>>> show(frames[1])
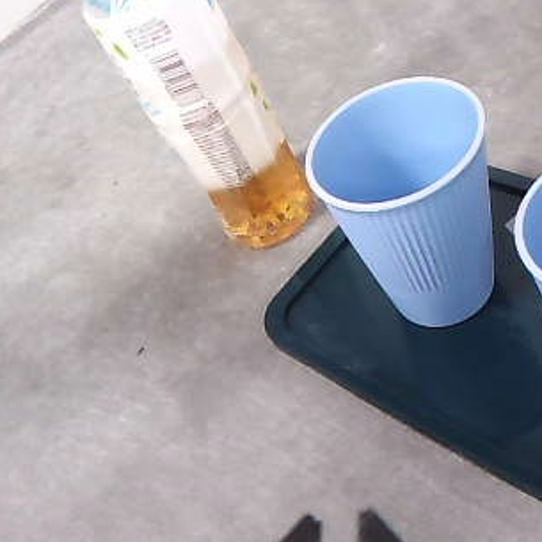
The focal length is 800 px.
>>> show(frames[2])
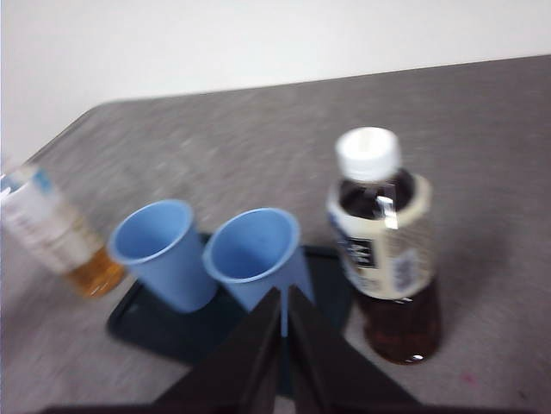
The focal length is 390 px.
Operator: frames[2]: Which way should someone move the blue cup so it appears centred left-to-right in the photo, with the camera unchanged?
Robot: right
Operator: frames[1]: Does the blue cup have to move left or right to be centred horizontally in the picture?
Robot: left
